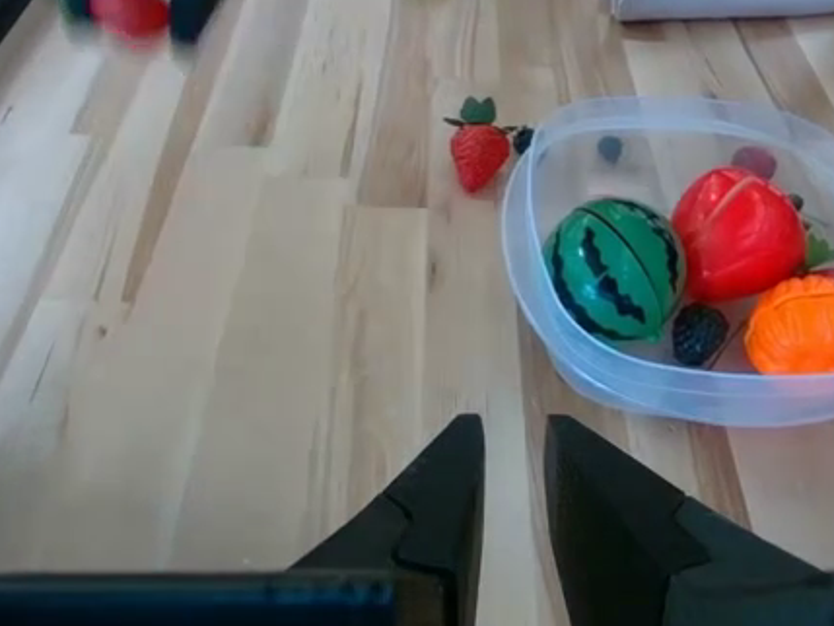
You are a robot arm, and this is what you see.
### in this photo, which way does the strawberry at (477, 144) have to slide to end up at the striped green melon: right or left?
right

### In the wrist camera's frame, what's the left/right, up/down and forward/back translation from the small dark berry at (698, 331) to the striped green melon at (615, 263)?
42 millimetres to the left / 25 millimetres up / 27 millimetres back

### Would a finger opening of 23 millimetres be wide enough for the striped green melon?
no

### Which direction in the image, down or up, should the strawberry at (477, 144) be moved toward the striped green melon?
down

